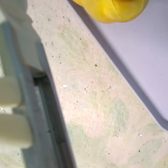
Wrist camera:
What's the depth to point (x=64, y=93)? Use a full sentence.
The estimated depth of point (x=64, y=93) from the camera is 235 millimeters.
closer to camera: point (x=55, y=58) or point (x=163, y=61)? Use a full sentence.
Between point (x=55, y=58) and point (x=163, y=61), the one that comes first in depth is point (x=163, y=61).
How far do you reckon point (x=137, y=165) is from point (x=55, y=58)? Use a full sentence.
A straight line from point (x=137, y=165) to point (x=55, y=58) would be 173 millimeters long.
Taking depth into account, what's the distance between point (x=136, y=60) and point (x=140, y=27)? Use a full sentence.
The actual distance between point (x=136, y=60) and point (x=140, y=27) is close to 33 millimeters.
Need depth of point (x=137, y=165) from the camera. Use a full sentence.
By my estimate, point (x=137, y=165) is 236 millimeters from the camera.
Checking: how far is point (x=150, y=139) from my camera right now? Use a full sentence.
By my estimate, point (x=150, y=139) is 223 millimeters from the camera.
What's the camera depth reading for point (x=140, y=27)? Use a full sentence.
The depth of point (x=140, y=27) is 194 millimeters.
